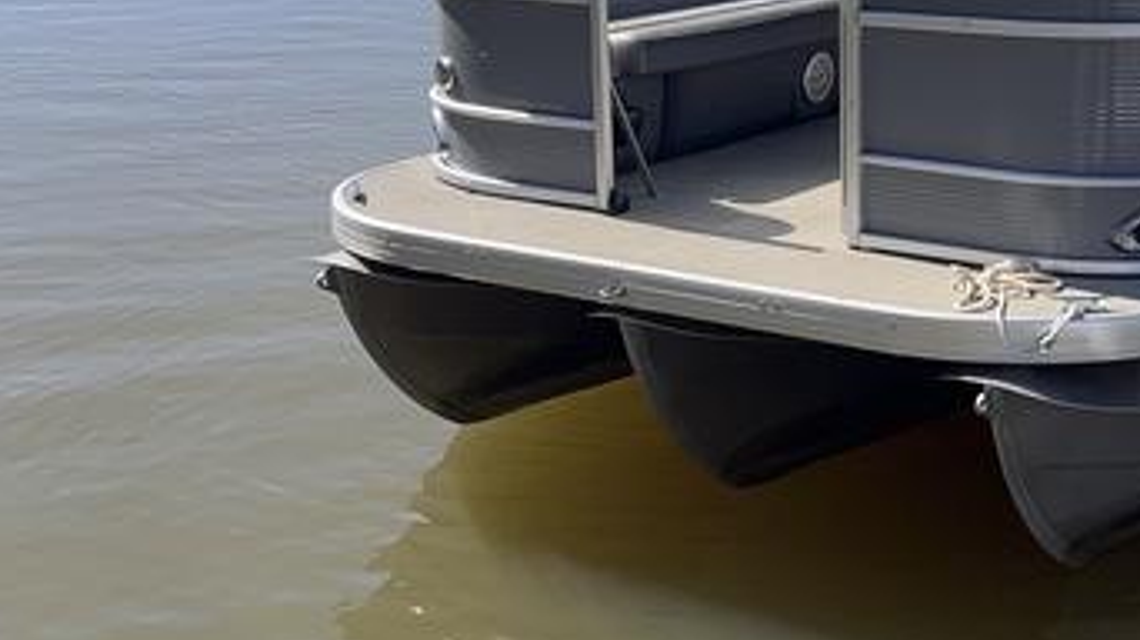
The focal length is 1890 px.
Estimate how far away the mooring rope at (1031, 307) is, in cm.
378.1
